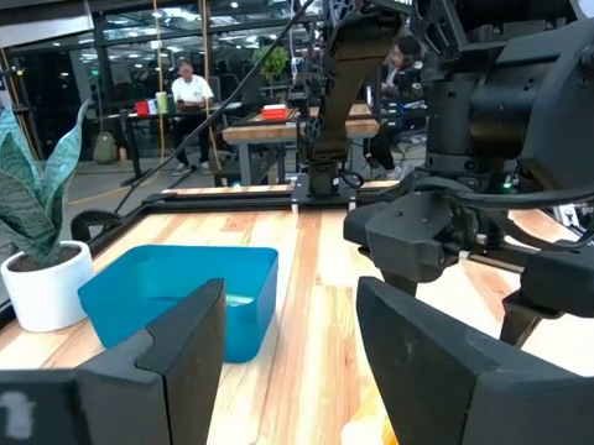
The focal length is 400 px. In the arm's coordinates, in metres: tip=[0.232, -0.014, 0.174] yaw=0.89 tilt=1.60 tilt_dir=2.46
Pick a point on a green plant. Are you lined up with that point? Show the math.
Green plant: pixel (21, 192)
Where the gripper would land if it went straight down: below the picture
Gap right in the picture ≈ -0.247 m
Gap up in the picture ≈ 0.281 m
Picture right, in the arm's axes = (cos(yaw), sin(yaw)) = (cos(0.89), sin(0.89)) = (0.629, 0.777)
Picture up, in the arm's axes = (-sin(yaw), cos(yaw)) = (-0.777, 0.629)
Move = gap right · picture right + gap up · picture up = -0.247 · (0.629, 0.777) + 0.281 · (-0.777, 0.629) = (-0.374, -0.015) m
New position = tip + move = (0.232, -0.014) + (-0.374, -0.015) = (-0.142, -0.029) m
Distance to move = √((-0.374)² + (-0.015)²) = 0.374 m
Lined up (within 0.02 m)? 0.374 ≥ 0.02, so no
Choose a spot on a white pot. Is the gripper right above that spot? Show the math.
White pot: pixel (42, 289)
Where the gripper would land if it went straight down: below the picture
Gap right in the picture ≈ -0.259 m
Gap up in the picture ≈ 0.292 m
Picture right, in the arm's axes = (cos(yaw), sin(yaw)) = (cos(0.89), sin(0.89)) = (0.629, 0.777)
Picture up, in the arm's axes = (-sin(yaw), cos(yaw)) = (-0.777, 0.629)
Move = gap right · picture right + gap up · picture up = -0.259 · (0.629, 0.777) + 0.292 · (-0.777, 0.629) = (-0.390, -0.018) m
New position = tip + move = (0.232, -0.014) + (-0.390, -0.018) = (-0.158, -0.032) m
Distance to move = √((-0.390)² + (-0.018)²) = 0.390 m
Lined up (within 0.02 m)? 0.390 ≥ 0.02, so no
